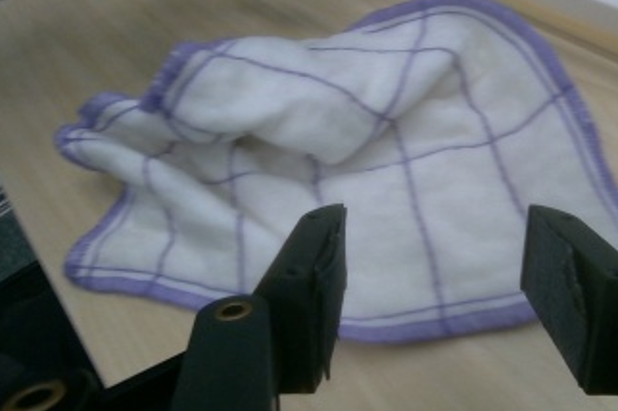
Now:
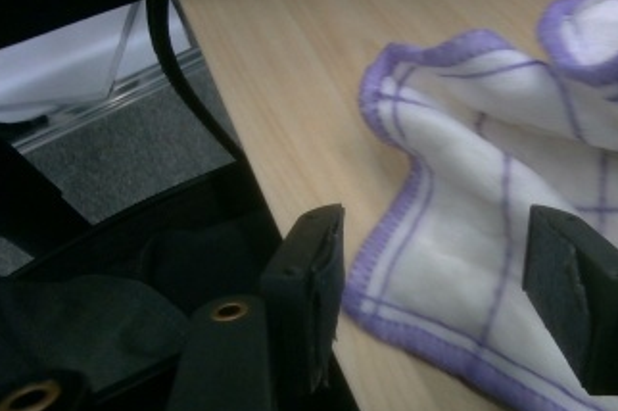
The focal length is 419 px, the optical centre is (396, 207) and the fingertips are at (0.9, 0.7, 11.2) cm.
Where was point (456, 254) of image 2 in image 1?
[146, 227]
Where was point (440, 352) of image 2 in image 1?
[130, 286]
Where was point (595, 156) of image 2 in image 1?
[228, 147]
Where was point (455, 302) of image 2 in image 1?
[142, 255]
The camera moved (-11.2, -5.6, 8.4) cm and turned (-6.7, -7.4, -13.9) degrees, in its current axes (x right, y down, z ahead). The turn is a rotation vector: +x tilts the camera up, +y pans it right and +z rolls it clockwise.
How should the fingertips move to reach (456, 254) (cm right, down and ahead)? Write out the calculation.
Match in image 1: (146, 227)
Lens distortion: small
Corrected for the turn = (146, 227) rotated by (6.7, 7.4, 13.9) degrees = (220, 128)
Shift in x = 220 - 456 = -236 px
Pixels from centre = 220 - 396 = -176 px
Depth = (focal length × move right - pixels from centre × move ahead) / shift = (419 × (-11.2) - (-176) × 8.4) / (-236) = (-4692.8 - (-1478.4)) / (-236) = -3214.4 / (-236) = 13.6 cm
Right of the camera = (x - centre x) × depth / focal length = (456 - 396) × 13.6 / 419 = 1.9 cm
Down from the camera = (y - centre y) × depth / focal length = (254 - 207) × 13.6 / 419 = 1.5 cm
Offset = (right, down, depth) - fingertips = (1.9, 1.5, 13.6) - (0.9, 0.7, 11.2) = (1.0, 0.8, 2.4) cm
Between the fingers? no
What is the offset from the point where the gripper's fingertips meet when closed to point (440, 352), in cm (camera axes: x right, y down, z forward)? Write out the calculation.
Match in image 1: (130, 286)
Lens distortion: small
Corrected for the turn = (130, 286) rotated by (6.7, 7.4, 13.9) degrees = (197, 178)
Shift in x = 197 - 440 = -243 px
Pixels from centre = 197 - 396 = -199 px
Depth = (focal length × move right - pixels from centre × move ahead) / shift = (419 × (-11.2) - (-199) × 8.4) / (-243) = (-4692.8 - (-1671.6)) / (-243) = -3021.2 / (-243) = 12.4 cm
Right of the camera = (x - centre x) × depth / focal length = (440 - 396) × 12.4 / 419 = 1.3 cm
Down from the camera = (y - centre y) × depth / focal length = (352 - 207) × 12.4 / 419 = 4.3 cm
Offset = (right, down, depth) - fingertips = (1.3, 4.3, 12.4) - (0.9, 0.7, 11.2) = (0.4, 3.6, 1.2) cm
Between the fingers? no
